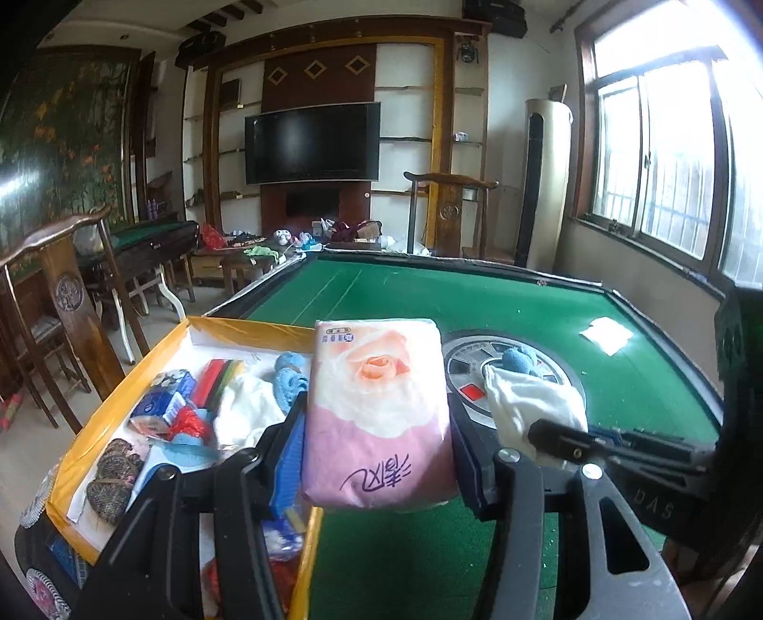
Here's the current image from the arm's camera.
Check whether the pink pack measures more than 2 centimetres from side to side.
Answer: yes
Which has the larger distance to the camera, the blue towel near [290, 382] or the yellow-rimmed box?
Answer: yellow-rimmed box
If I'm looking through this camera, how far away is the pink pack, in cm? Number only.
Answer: 9.4
